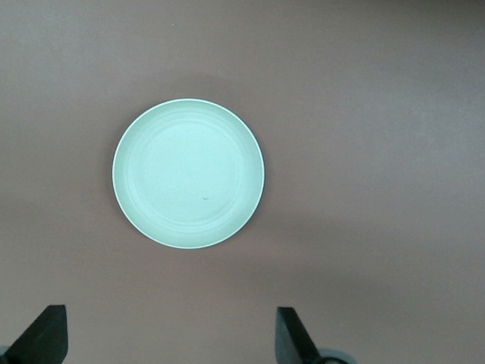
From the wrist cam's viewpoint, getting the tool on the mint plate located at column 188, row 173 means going up.
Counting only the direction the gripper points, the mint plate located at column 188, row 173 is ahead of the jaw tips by 38.7 cm.
